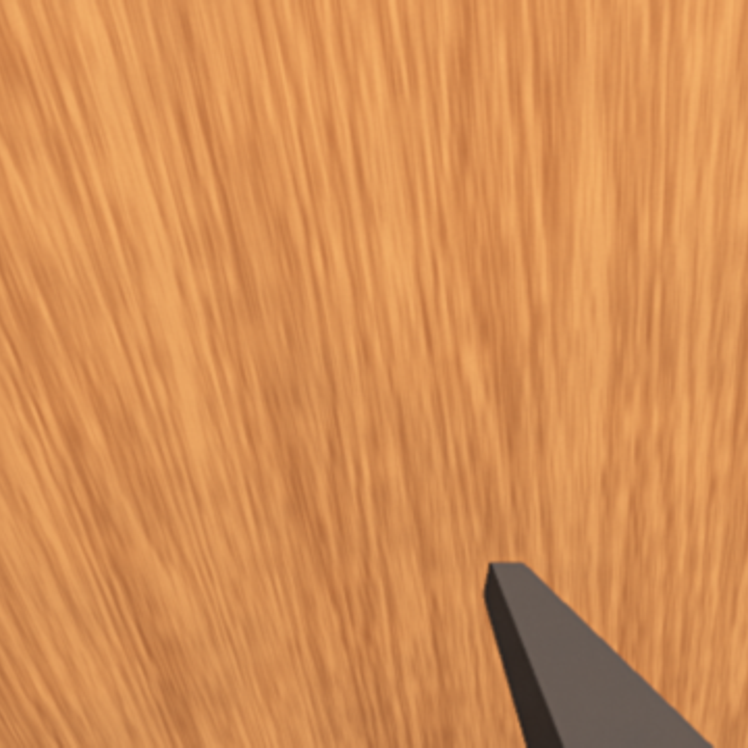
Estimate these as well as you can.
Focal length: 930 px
(1) Distance from the end of the fingers to point (360,541), please.
a. 10.6cm b. 17.5cm c. 6.4cm
Solution: b. 17.5cm
(2) Distance from the end of the fingers to point (628,335), please.
a. 37.3cm b. 17.2cm
Solution: b. 17.2cm
(3) Distance from the end of the fingers to point (383,684), please.
a. 15.4cm b. 49.9cm c. 22.8cm d. 33.7cm
Solution: c. 22.8cm
